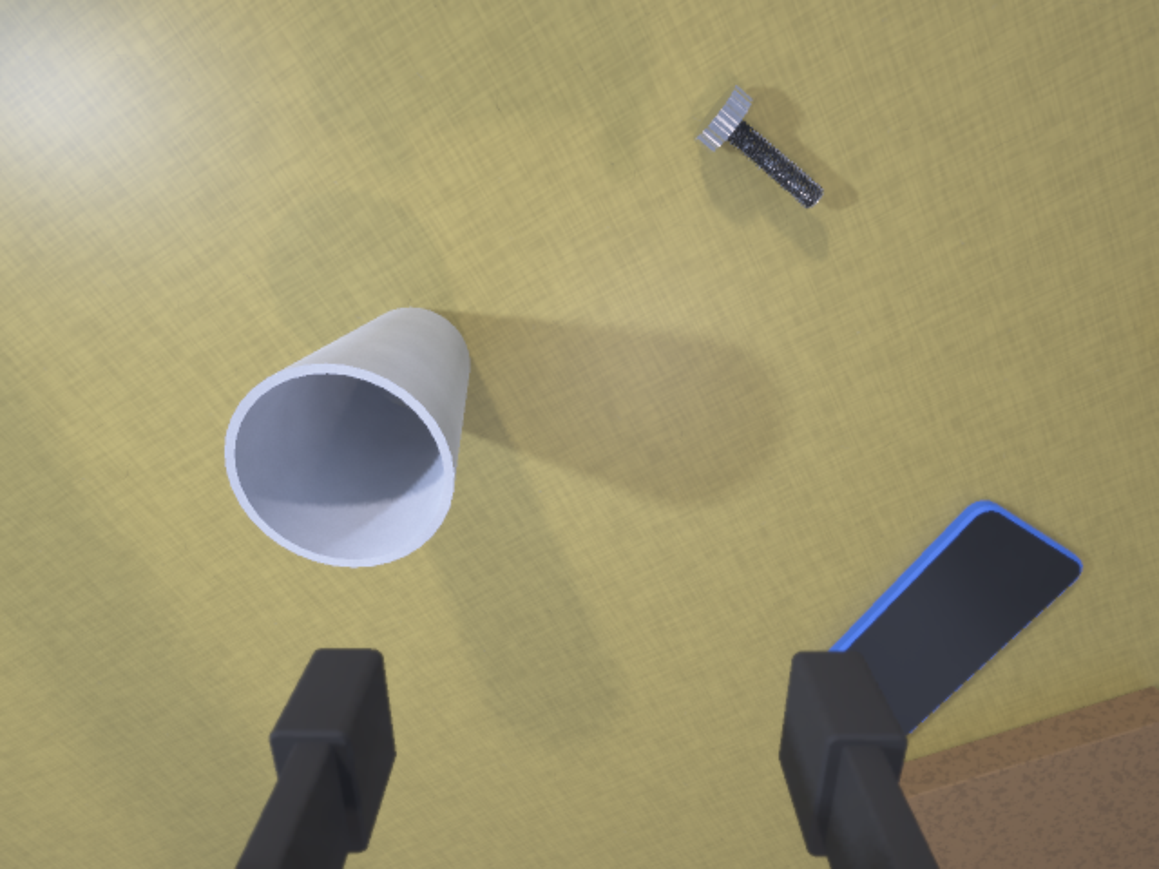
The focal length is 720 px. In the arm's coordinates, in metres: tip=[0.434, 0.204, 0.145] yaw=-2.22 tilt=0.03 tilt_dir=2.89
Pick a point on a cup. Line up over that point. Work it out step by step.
Cup: pixel (355, 442)
Going straight down, the gripper lands at: (582, 334)
Error right in the picture ≈ -0.091 m
Error up in the picture ≈ -0.032 m
Picture right, in the arm's axes = (cos(yaw), sin(yaw)) = (cos(-2.22), sin(-2.22)) = (-0.605, -0.797)
Picture up, in the arm's axes = (-sin(yaw), cos(yaw)) = (0.797, -0.605)
Move = error right × picture right + error up × picture up = -0.091 × (-0.605, -0.797) + (-0.032) × (0.797, -0.605) = (0.030, 0.092) m
Target = tip + move = (0.434, 0.204) + (0.030, 0.092) = (0.464, 0.296) m
Distance to move = √(0.030² + 0.092²) = 0.097 m
Lined up to begin with (within 0.02 m)? 0.097 ≥ 0.02, so no
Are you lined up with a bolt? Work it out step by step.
Bolt: pixel (754, 147)
Going straight down, the gripper lands at: (582, 334)
Error right in the picture ≈ 0.064 m
Error up in the picture ≈ 0.076 m
Picture right, in the arm's axes = (cos(yaw), sin(yaw)) = (cos(-2.22), sin(-2.22)) = (-0.605, -0.797)
Picture up, in the arm's axes = (-sin(yaw), cos(yaw)) = (0.797, -0.605)
Move = error right × picture right + error up × picture up = 0.064 × (-0.605, -0.797) + 0.076 × (0.797, -0.605) = (0.022, -0.097) m
Target = tip + move = (0.434, 0.204) + (0.022, -0.097) = (0.456, 0.107) m
Distance to move = √(0.022² + (-0.097)²) = 0.099 m
Lined up (within 0.02 m)? 0.099 ≥ 0.02, so no
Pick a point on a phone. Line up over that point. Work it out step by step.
Phone: pixel (958, 607)
Going straight down, the gripper lands at: (582, 334)
Error right in the picture ≈ 0.190 m
Error up in the picture ≈ -0.142 m
Picture right, in the arm's axes = (cos(yaw), sin(yaw)) = (cos(-2.22), sin(-2.22)) = (-0.605, -0.797)
Picture up, in the arm's axes = (-sin(yaw), cos(yaw)) = (0.797, -0.605)
Move = error right × picture right + error up × picture up = 0.190 × (-0.605, -0.797) + (-0.142) × (0.797, -0.605) = (-0.228, -0.066) m
Target = tip + move = (0.434, 0.204) + (-0.228, -0.066) = (0.206, 0.138) m
Distance to move = √((-0.228)² + (-0.066)²) = 0.237 m
Lined up to begin with (within 0.02 m)? 0.237 ≥ 0.02, so no
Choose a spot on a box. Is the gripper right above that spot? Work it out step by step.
Box: pixel (1047, 792)
Going straight down, the gripper lands at: (582, 334)
Error right in the picture ≈ 0.257 m
Error up in the picture ≈ -0.257 m
Picture right, in the arm's axes = (cos(yaw), sin(yaw)) = (cos(-2.22), sin(-2.22)) = (-0.605, -0.797)
Picture up, in the arm's axes = (-sin(yaw), cos(yaw)) = (0.797, -0.605)
Move = error right × picture right + error up × picture up = 0.257 × (-0.605, -0.797) + (-0.257) × (0.797, -0.605) = (-0.360, -0.049) m
Target = tip + move = (0.434, 0.204) + (-0.360, -0.049) = (0.074, 0.155) m
Distance to move = √((-0.360)² + (-0.049)²) = 0.363 m
Lined up (within 0.02 m)? 0.363 ≥ 0.02, so no
